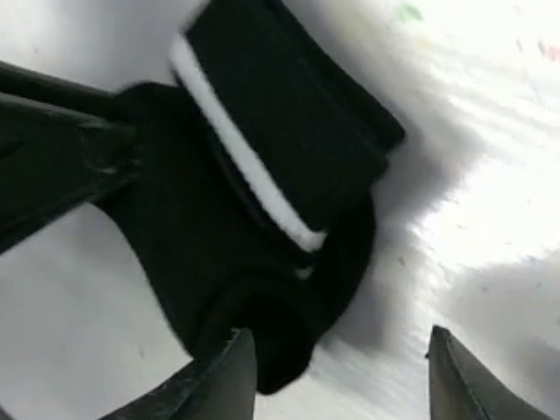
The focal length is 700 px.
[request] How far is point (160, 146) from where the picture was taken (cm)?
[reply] 20.2 centimeters
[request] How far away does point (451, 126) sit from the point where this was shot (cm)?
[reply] 16.9 centimeters
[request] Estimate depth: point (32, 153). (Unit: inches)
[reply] 7.9 inches
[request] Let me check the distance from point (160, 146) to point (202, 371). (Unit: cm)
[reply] 9.6 centimeters
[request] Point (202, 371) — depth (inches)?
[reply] 4.7 inches
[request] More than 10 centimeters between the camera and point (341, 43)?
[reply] Yes
